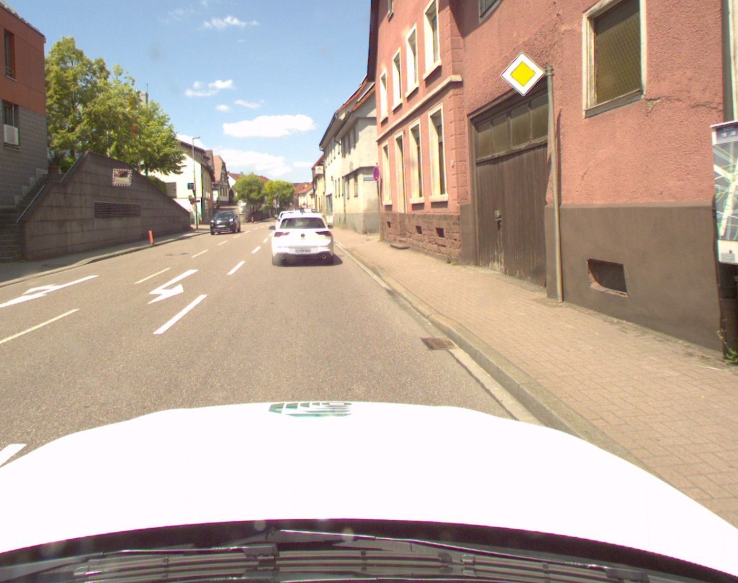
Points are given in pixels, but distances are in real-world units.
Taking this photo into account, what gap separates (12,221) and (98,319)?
1322 cm

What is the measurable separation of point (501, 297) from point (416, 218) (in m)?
7.58

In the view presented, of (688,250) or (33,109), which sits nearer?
(688,250)

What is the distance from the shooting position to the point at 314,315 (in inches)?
292

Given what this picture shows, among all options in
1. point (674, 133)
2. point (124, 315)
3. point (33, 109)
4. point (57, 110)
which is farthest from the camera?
point (57, 110)

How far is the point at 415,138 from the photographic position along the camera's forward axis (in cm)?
1500

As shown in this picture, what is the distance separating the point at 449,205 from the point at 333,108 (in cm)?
2148

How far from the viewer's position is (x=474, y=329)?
5996 millimetres

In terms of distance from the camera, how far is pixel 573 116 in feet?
22.0

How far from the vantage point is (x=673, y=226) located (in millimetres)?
5073

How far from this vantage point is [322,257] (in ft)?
44.9

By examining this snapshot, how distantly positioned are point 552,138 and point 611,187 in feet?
4.94

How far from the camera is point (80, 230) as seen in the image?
64.3 ft

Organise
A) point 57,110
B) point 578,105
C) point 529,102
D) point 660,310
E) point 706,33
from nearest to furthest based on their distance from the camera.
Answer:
point 706,33 → point 660,310 → point 578,105 → point 529,102 → point 57,110

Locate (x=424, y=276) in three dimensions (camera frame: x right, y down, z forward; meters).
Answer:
(1.05, -0.34, 10.57)

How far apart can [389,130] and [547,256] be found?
1152 centimetres

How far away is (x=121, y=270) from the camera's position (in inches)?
539

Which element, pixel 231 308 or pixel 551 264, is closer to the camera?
pixel 551 264

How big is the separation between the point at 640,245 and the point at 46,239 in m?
18.1

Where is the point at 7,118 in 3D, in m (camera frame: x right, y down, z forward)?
(-14.36, -6.64, 17.86)

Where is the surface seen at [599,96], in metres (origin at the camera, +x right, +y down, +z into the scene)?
(2.77, -2.36, 6.33)

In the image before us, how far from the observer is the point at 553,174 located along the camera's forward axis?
23.7ft
